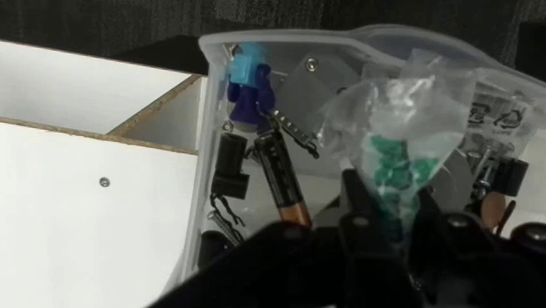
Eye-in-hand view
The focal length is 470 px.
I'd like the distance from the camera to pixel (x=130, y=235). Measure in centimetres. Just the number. 37
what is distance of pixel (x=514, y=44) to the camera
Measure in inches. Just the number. 42
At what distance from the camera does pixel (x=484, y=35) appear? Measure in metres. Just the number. 1.06
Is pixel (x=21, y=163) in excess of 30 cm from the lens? Yes.
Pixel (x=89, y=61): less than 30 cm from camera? No.
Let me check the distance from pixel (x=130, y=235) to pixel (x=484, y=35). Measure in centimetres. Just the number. 97
